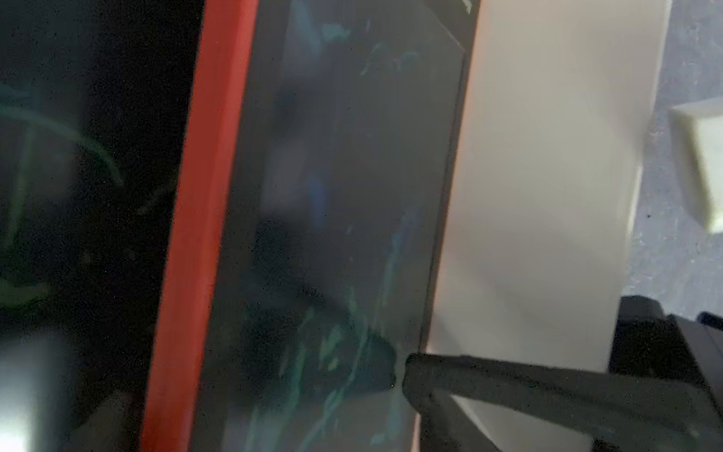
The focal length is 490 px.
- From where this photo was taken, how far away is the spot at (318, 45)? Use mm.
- 91 millimeters
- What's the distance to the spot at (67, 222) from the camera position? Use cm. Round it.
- 10 centimeters
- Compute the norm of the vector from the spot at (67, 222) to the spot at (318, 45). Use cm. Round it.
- 6 centimeters
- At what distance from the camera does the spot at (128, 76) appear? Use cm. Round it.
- 10 centimeters
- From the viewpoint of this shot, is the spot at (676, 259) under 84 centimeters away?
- yes
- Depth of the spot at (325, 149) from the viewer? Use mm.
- 102 millimeters
